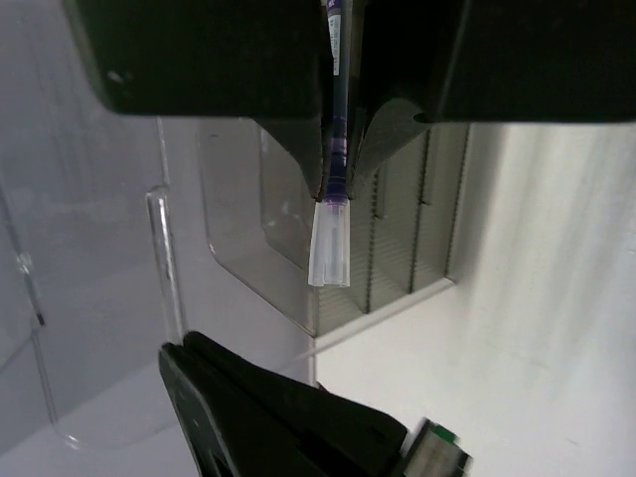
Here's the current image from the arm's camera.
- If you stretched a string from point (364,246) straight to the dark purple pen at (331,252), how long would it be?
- Approximately 15.0 centimeters.
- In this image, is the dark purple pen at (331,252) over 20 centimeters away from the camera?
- No
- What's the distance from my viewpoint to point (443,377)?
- It's 40.8 centimeters away.
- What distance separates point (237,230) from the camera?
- I'd say 42.1 centimeters.
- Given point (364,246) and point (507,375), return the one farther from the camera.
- Point (507,375) sits farther back.
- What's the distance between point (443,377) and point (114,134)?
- roughly 40.9 centimeters
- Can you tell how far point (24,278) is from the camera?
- It's 35.9 centimeters away.
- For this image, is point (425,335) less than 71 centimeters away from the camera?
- Yes
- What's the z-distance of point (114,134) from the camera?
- Roughly 36.4 centimeters.
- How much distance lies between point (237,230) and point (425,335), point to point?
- 23.1 centimeters
